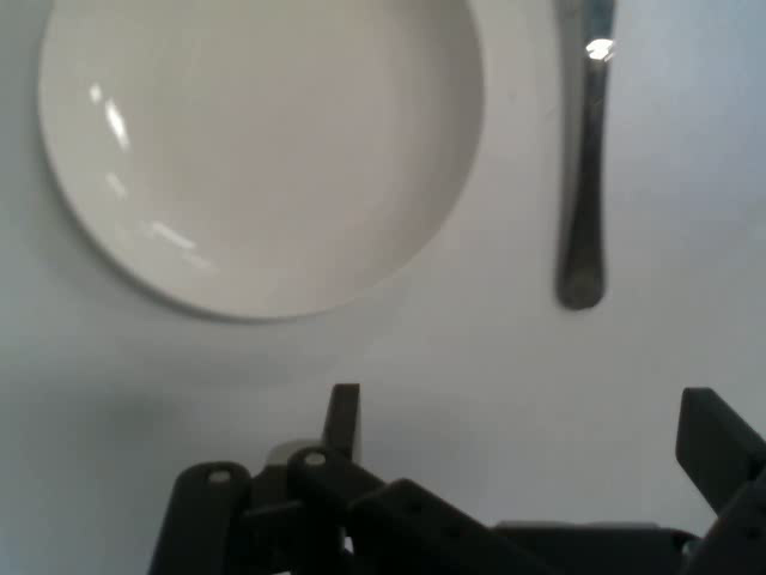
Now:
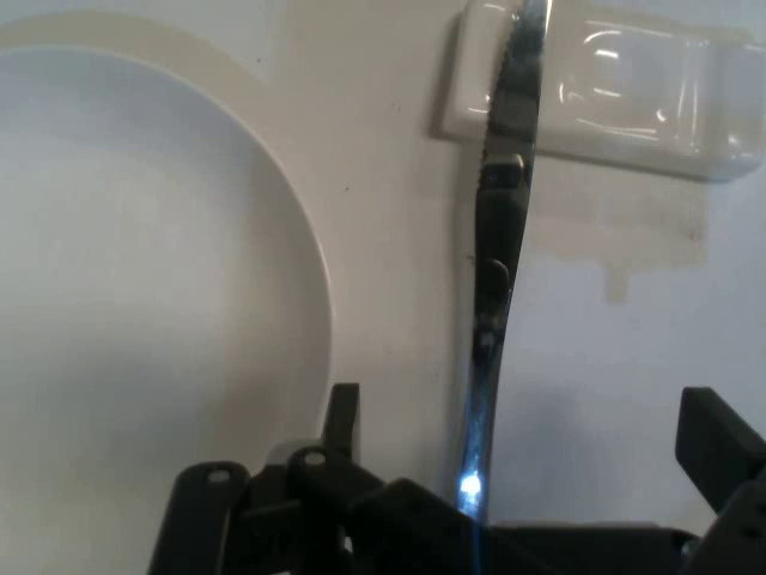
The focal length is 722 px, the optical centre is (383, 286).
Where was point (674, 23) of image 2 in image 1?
out of view
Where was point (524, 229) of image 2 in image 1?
out of view
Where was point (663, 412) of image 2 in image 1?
[716, 113]
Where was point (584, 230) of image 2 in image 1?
out of view
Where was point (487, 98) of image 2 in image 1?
out of view
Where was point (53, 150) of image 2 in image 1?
out of view
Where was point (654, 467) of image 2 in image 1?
[712, 156]
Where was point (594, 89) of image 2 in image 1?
out of view
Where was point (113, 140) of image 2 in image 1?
out of view
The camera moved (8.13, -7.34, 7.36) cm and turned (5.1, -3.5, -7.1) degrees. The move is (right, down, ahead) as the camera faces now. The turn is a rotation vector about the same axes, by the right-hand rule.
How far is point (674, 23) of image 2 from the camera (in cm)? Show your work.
In image 1: out of view, so can't triangulate
Depth ~ 24.7 cm
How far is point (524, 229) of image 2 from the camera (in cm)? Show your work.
In image 1: out of view, so can't triangulate
Depth ~ 25.2 cm
